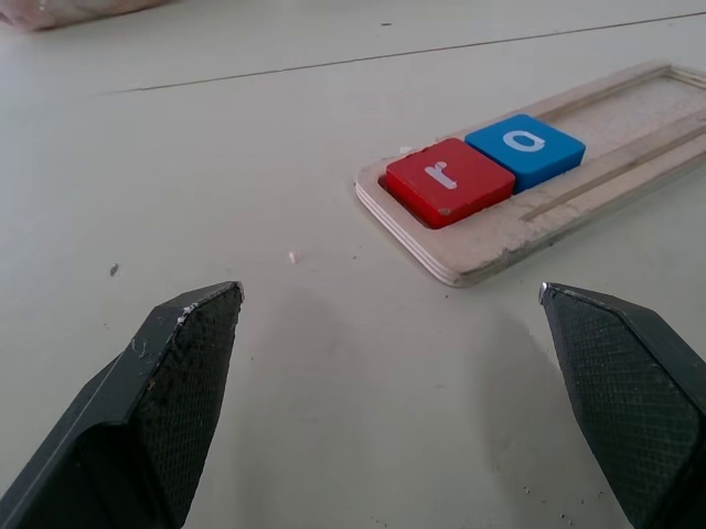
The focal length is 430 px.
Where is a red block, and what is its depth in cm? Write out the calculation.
Position in the image: (447, 181)
Opposite edges: (401, 202), (493, 161)
Size in pixels = √((493 − 401)² + (202 − 161)²) = 101 px
Real size ≈ 3.3 cm
Depth = focal length × real size ÷ size in pixels = 430 × 3.3 ÷ 101 = 14.0 cm
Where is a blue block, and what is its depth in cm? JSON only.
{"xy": [535, 151], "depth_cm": 14.5}
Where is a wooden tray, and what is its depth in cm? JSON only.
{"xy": [638, 118], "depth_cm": 16.7}
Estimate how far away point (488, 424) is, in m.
0.09
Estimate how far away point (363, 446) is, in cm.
9.1
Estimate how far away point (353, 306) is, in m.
0.12
